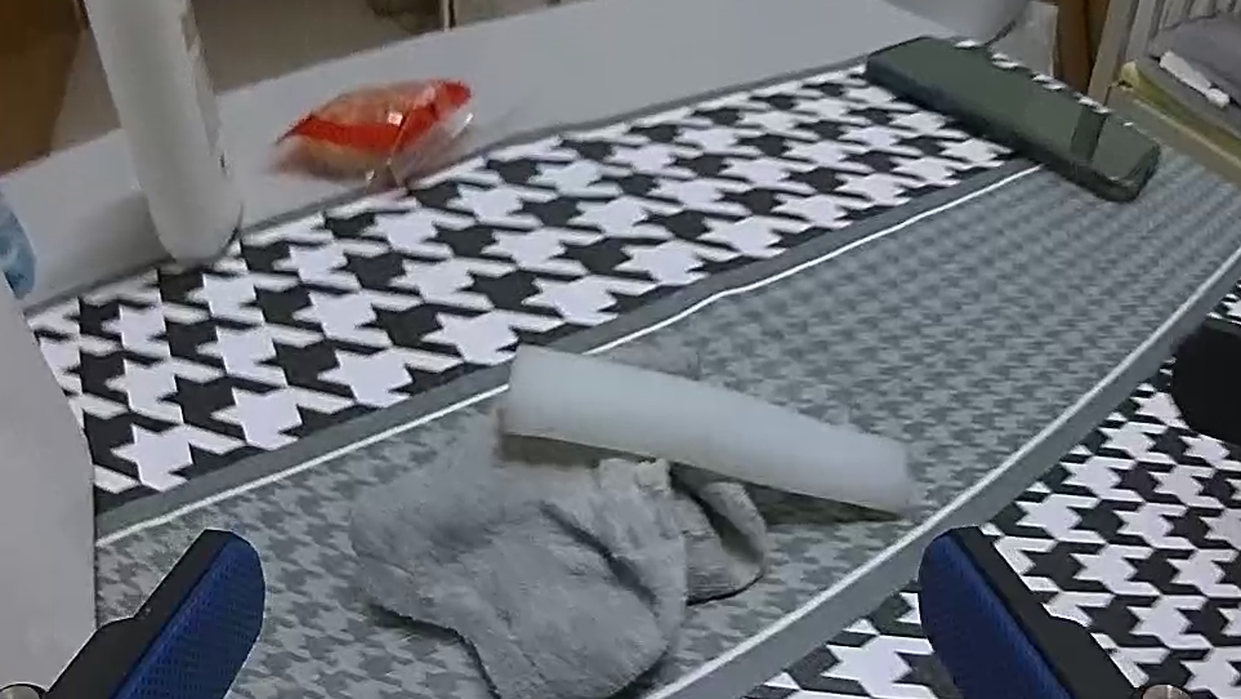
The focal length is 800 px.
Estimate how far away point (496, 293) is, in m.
0.271
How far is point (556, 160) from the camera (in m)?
0.336
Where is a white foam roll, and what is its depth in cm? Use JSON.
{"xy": [565, 397], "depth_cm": 18.2}
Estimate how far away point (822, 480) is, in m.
0.190
